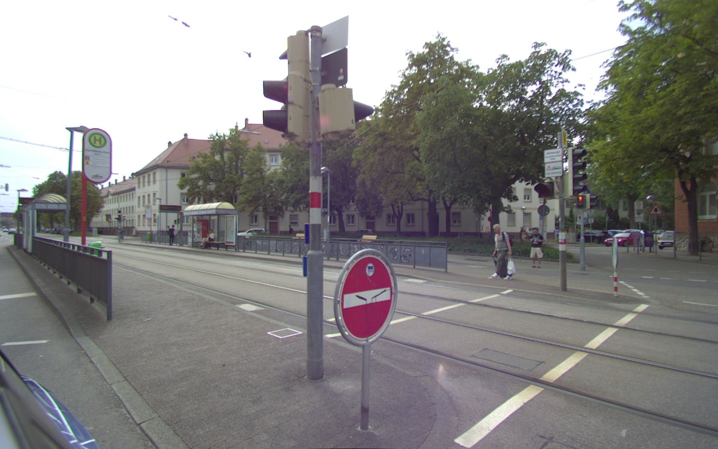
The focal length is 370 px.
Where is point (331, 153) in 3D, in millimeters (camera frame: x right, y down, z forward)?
(-1987, -6009, 32973)

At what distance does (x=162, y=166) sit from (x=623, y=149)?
5372 centimetres

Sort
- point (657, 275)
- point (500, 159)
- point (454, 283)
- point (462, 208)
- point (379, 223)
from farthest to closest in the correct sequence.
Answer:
point (379, 223), point (462, 208), point (500, 159), point (657, 275), point (454, 283)

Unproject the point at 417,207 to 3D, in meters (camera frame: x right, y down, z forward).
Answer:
(8.69, -2.10, 50.78)

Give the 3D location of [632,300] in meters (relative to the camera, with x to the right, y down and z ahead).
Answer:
(5.54, 1.50, 7.42)

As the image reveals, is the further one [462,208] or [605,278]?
[462,208]

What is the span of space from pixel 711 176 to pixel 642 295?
18.6m

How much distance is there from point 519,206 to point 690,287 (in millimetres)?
38907

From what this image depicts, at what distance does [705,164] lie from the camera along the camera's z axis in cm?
2002

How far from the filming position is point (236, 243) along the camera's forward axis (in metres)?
23.3

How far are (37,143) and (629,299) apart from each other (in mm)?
25008

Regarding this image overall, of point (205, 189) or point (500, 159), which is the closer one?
point (500, 159)

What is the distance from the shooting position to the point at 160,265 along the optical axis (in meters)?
14.5

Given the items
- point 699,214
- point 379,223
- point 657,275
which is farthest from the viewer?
point 379,223

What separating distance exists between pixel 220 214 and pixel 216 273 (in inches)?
566

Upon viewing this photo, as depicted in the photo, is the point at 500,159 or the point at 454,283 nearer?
the point at 454,283

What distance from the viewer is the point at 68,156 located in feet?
33.2

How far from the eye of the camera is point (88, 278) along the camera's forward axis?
672cm

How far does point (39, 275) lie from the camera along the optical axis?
9935 millimetres

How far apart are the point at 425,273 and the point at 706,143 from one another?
2079 centimetres

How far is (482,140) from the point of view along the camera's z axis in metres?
19.1

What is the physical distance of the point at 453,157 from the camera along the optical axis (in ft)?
67.6

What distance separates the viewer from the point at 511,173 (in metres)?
20.9
